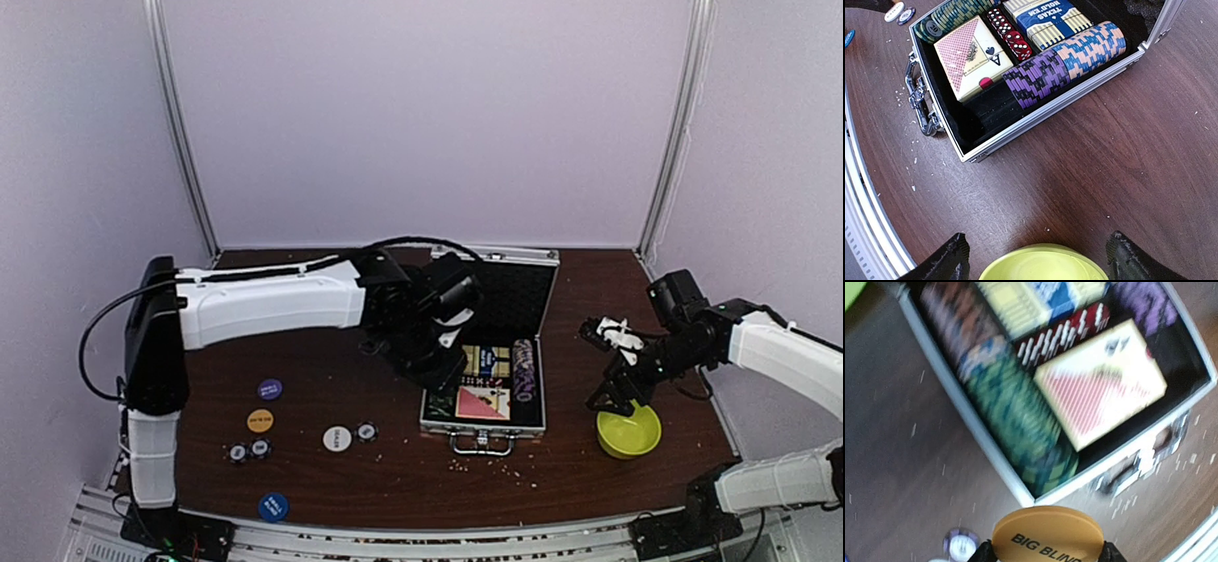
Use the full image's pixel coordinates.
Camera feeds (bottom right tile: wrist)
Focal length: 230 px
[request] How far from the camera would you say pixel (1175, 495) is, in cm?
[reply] Approximately 19.9 centimeters.
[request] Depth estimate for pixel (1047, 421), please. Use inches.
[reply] Approximately 6.2 inches.
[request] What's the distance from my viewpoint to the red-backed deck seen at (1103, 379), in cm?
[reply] Approximately 16.4 centimeters.
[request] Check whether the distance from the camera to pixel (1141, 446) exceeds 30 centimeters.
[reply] No.
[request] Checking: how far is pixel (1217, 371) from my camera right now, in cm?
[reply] Approximately 19.3 centimeters.
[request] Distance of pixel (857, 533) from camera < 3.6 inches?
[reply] No.
